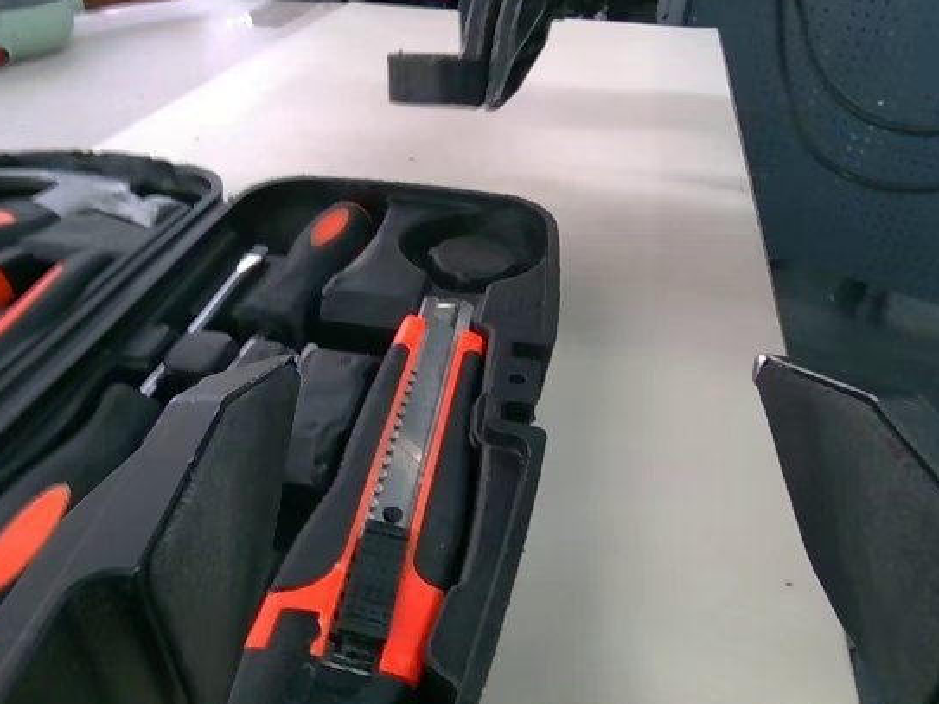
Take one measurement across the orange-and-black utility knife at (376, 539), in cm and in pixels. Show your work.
True size ≈ 4.0 cm
Edges: (313, 512), (457, 574)
Apparent size = sqrt((457 - 313)^2 + (574 - 512)^2) = 157 px
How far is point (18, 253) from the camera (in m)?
0.259
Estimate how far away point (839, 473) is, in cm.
8.1
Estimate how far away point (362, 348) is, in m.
0.239
